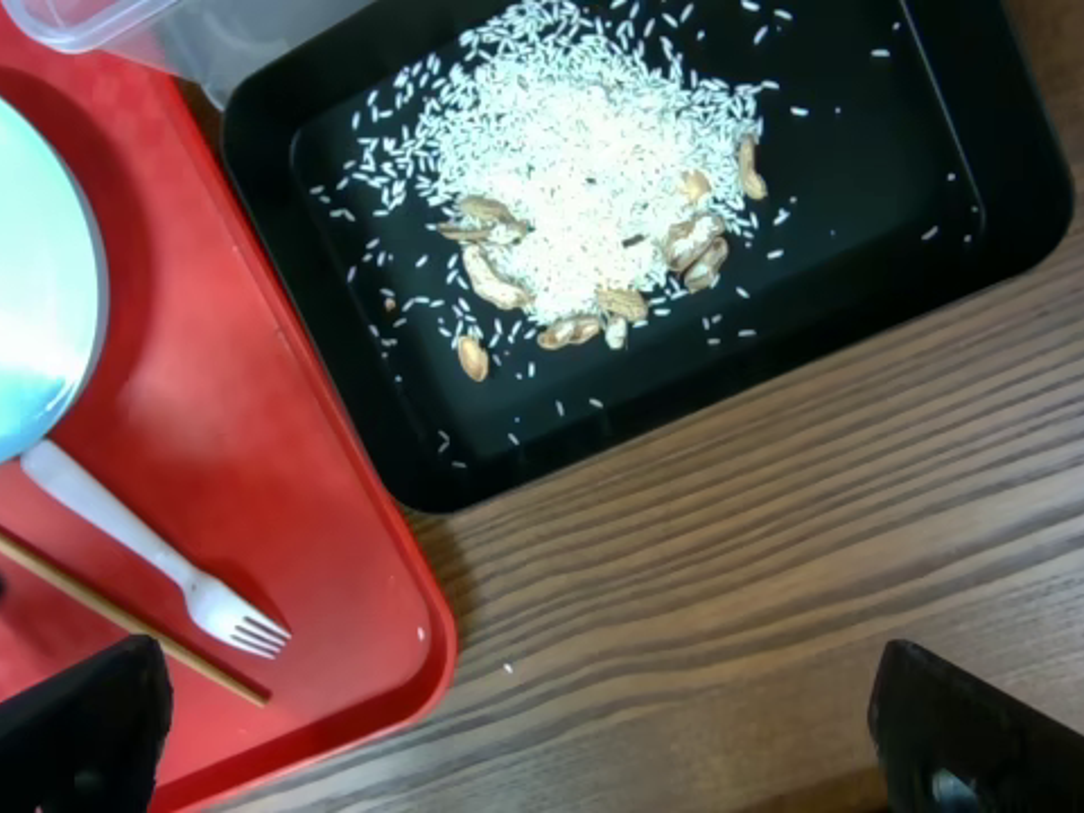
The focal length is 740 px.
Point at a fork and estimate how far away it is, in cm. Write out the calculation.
Position in the image: (238, 624)
Opposite edges: (26, 454), (276, 655)
Span in the image = sqrt((276 - 26)^2 + (655 - 454)^2) = 321 px
Physical span ≈ 15.5 cm
Depth = focal length * physical span / span in the image = 740 * 15.5 / 321 = 35.7 cm
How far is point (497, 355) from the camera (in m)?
0.315
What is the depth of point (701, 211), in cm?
29.2
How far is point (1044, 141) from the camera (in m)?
0.245
